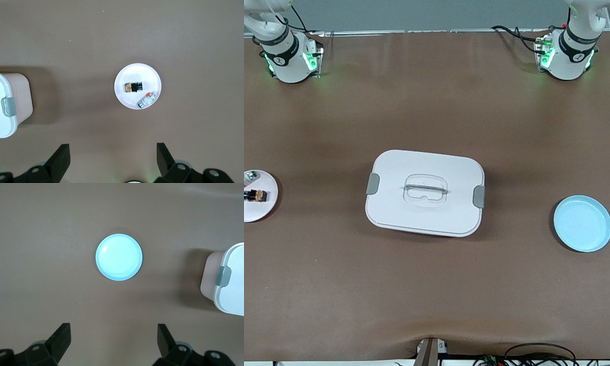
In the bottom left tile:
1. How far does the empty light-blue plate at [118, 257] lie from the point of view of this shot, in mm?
602 mm
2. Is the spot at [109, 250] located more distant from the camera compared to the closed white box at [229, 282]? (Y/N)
Y
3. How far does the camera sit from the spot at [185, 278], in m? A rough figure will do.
0.63 m
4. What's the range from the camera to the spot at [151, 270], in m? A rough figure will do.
0.62 m
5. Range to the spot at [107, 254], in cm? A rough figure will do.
60 cm
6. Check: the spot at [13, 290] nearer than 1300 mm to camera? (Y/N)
Y
